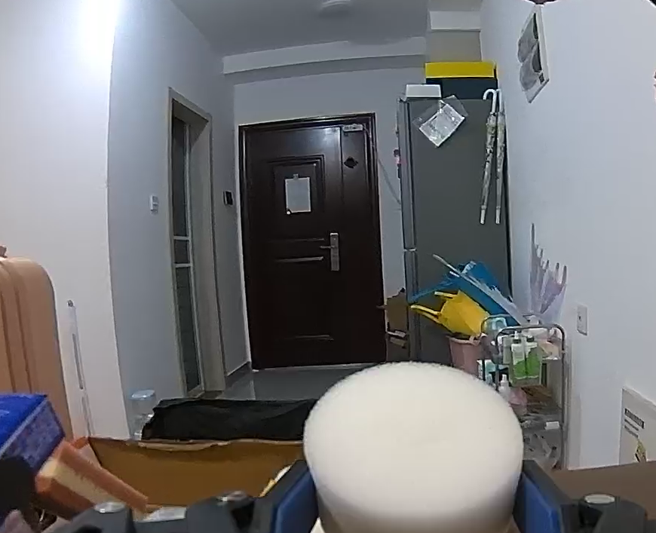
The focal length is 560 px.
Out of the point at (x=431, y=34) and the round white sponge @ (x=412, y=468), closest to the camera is the round white sponge @ (x=412, y=468).
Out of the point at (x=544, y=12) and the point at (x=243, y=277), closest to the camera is the point at (x=544, y=12).
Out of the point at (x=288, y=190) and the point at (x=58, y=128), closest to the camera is the point at (x=58, y=128).
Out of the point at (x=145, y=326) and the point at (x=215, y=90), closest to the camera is the point at (x=145, y=326).
